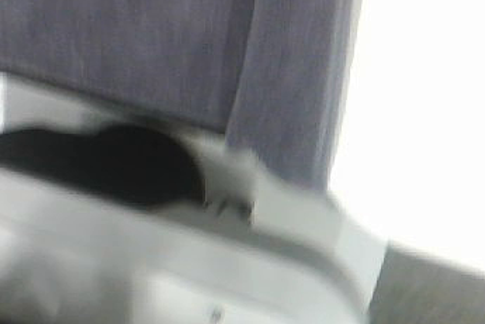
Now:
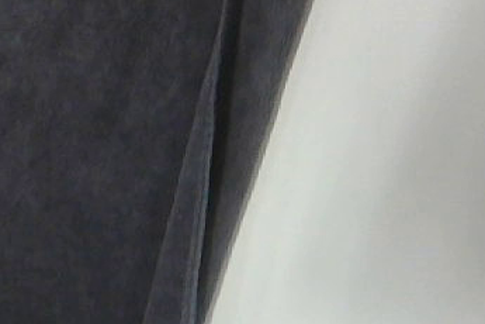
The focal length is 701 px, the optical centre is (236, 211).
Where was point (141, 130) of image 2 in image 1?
out of view
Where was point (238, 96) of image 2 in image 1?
out of view
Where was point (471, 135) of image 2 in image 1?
out of view
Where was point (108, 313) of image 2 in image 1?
out of view
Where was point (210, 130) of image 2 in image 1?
out of view
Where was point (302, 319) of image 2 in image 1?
out of view
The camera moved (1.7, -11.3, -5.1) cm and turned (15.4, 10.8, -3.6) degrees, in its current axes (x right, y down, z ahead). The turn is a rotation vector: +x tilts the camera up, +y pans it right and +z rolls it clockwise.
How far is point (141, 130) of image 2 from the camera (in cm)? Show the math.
In image 1: out of view, so can't triangulate
Estimated depth ≈ 26.4 cm
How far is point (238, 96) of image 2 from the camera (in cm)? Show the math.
In image 1: out of view, so can't triangulate
Estimated depth ≈ 25.8 cm
